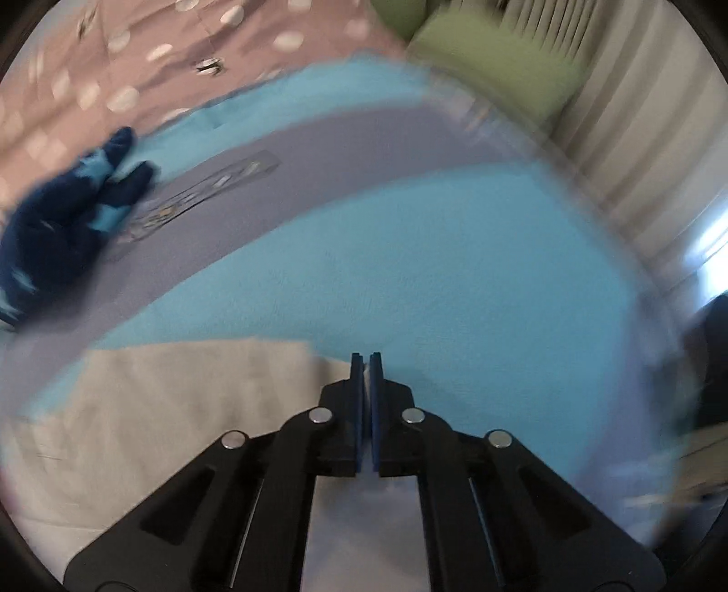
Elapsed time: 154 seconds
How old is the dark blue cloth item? The photo can't show how old it is.
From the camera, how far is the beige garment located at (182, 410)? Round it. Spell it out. Eleven centimetres
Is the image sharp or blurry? Blurry, especially toward the right
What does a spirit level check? Whether a surface is level or plumb
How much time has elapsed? 154 seconds have elapsed.
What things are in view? A black gripper, beige cloth, a dark blue cloth item, a blue and grey striped surface, pinkish fabric with pale dots, something green and a pale pleated curtain-like fabric.
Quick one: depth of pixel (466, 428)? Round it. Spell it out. Thirteen centimetres
